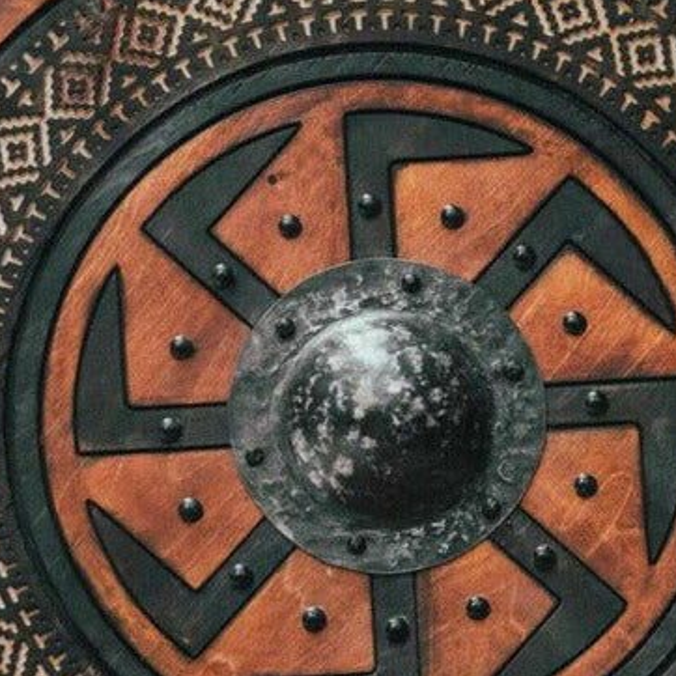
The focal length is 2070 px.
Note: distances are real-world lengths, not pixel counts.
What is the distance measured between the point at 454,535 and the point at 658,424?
267 mm

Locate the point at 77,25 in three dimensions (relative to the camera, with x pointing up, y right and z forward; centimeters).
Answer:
(35, -29, 237)

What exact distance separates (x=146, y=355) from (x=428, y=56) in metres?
0.47

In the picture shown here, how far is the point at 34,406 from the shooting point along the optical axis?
2391mm

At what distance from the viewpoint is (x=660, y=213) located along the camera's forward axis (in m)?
2.38

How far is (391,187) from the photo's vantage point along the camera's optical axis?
2.39 meters

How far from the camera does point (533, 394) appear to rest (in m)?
2.40

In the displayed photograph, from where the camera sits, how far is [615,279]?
2389 millimetres

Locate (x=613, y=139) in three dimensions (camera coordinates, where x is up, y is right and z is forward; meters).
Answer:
(0.23, 0.32, 2.38)

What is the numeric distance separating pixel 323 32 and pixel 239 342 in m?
0.37

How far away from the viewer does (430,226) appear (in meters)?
2.40

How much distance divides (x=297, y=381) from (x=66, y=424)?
27 centimetres

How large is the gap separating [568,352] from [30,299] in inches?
24.5

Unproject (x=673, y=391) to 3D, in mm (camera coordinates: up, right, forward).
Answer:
(-61, 387, 2387)

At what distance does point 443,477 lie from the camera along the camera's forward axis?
7.78 feet

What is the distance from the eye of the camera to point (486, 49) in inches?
93.3

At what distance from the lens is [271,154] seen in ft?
7.84

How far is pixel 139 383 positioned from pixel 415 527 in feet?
1.18
